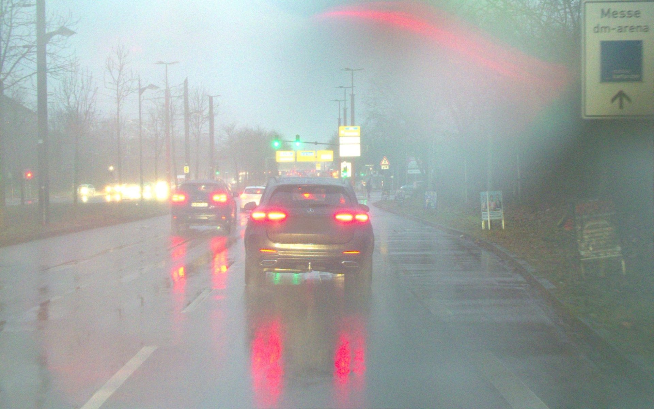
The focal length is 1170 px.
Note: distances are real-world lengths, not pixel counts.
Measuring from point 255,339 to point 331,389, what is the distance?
4.02 ft

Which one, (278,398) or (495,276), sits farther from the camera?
(495,276)

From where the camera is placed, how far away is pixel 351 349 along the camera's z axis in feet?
52.5

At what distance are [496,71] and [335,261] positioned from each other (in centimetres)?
368

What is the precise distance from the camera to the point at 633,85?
54.1 feet

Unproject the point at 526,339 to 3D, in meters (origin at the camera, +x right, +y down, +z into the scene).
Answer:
(2.89, 1.98, 16.71)

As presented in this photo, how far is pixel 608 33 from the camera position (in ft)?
54.3

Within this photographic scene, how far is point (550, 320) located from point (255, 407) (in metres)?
4.40

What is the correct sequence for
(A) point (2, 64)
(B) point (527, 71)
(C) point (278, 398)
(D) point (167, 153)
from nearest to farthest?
1. (C) point (278, 398)
2. (B) point (527, 71)
3. (A) point (2, 64)
4. (D) point (167, 153)

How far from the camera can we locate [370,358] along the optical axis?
1599 centimetres

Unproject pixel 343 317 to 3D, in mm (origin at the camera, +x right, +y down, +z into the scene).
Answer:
(253, 1579, 15874)

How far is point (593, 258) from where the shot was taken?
1667 cm

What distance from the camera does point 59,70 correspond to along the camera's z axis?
31.8 m

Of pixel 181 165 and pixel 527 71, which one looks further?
pixel 181 165

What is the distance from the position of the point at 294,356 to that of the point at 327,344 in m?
0.46

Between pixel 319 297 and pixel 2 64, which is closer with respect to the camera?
pixel 319 297

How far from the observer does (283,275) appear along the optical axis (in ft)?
52.4

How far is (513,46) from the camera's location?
16.8 metres

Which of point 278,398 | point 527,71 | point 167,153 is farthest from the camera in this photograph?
point 167,153

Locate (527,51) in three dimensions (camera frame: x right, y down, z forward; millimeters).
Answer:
(2894, -2120, 16703)

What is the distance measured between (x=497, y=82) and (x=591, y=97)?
1341mm

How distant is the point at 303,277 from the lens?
15978 millimetres

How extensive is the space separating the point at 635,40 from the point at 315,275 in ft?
18.4
